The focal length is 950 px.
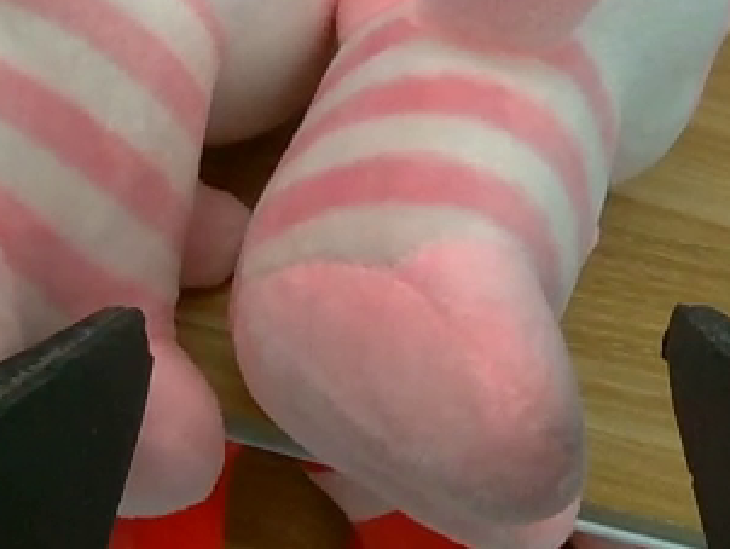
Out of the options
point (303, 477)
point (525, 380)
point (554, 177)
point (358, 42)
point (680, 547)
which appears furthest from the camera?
point (303, 477)

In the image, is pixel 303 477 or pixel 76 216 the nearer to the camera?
pixel 76 216

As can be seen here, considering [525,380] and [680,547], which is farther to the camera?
[680,547]

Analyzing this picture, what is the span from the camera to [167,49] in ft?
0.55

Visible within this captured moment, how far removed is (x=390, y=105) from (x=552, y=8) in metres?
0.03

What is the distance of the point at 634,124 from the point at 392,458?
3.77 inches

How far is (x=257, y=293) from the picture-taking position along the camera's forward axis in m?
0.16

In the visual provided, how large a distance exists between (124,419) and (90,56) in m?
0.06

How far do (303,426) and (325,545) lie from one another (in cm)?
21.6

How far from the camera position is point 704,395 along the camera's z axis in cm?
12.9

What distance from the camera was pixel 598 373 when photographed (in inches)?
9.34

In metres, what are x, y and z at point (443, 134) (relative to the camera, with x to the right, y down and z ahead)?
(0.013, -0.023, 0.152)

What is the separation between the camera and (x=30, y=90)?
0.472 feet

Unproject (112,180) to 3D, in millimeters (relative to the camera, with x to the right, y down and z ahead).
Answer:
(-41, -16, 158)

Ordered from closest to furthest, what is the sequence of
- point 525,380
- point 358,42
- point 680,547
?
point 525,380 < point 358,42 < point 680,547

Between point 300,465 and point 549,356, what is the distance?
0.24m

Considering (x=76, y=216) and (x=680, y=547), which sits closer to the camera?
(x=76, y=216)

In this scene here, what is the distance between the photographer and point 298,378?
0.505ft

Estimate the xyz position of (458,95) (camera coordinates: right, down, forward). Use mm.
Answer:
(16, -30, 156)

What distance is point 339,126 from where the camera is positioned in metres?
0.16

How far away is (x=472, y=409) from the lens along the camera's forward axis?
137 mm

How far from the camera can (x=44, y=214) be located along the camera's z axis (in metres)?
0.15

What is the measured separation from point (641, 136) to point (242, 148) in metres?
0.10
